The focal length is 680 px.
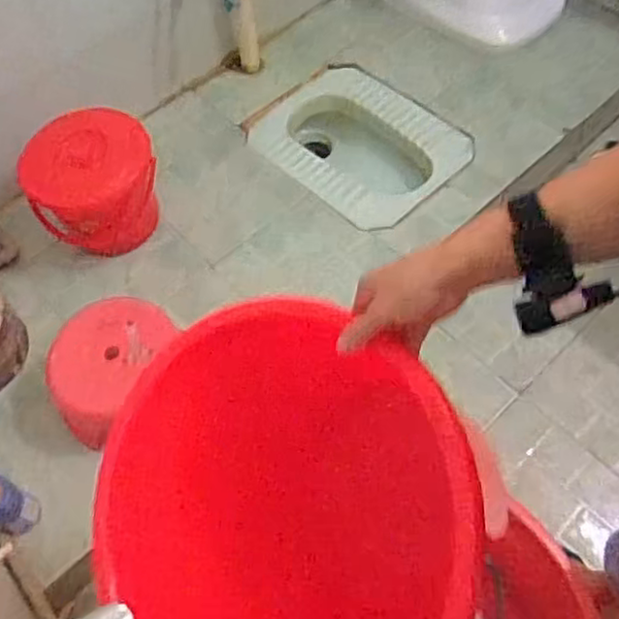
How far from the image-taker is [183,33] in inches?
64.98

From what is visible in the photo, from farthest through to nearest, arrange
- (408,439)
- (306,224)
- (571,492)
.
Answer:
(306,224) > (571,492) > (408,439)

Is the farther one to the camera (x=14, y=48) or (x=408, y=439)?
(x=14, y=48)

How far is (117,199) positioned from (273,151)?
0.427m

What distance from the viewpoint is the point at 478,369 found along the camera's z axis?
4.609ft

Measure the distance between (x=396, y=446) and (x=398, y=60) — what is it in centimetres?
128.3

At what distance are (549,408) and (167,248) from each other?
0.823 metres

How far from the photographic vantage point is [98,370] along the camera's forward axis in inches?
46.85

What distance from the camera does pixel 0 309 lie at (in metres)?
1.238

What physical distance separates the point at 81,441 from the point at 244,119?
873 millimetres

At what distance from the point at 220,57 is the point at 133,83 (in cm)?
23.7

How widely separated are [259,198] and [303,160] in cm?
18.8

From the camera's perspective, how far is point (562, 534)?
4.215ft

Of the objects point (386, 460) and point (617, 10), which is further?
point (617, 10)

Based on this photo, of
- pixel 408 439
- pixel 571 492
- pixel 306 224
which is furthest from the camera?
pixel 306 224

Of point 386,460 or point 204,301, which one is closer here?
point 386,460

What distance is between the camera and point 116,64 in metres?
1.649

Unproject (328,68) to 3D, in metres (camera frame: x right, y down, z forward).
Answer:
(0.050, -0.636, 1.737)

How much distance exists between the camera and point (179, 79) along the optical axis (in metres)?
1.748

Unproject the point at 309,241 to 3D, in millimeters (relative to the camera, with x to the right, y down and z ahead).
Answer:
(1, -146, 1431)

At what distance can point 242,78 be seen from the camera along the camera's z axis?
1734 millimetres

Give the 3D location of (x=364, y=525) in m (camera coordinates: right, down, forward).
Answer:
(0.053, 0.208, 0.693)

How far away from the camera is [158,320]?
4.143ft
